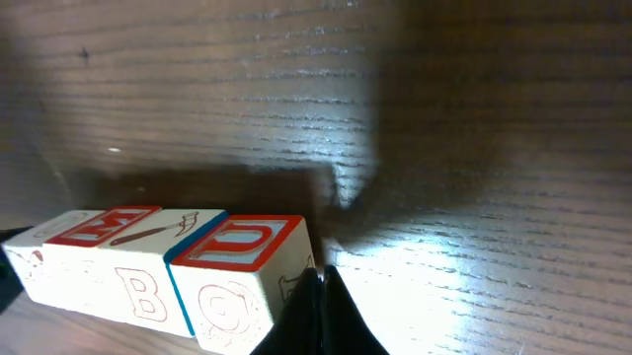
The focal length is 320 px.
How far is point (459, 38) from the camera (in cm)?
7.1
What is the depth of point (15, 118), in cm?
13.8
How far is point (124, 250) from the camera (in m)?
0.089
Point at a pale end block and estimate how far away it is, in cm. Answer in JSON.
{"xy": [238, 270], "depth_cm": 7.7}
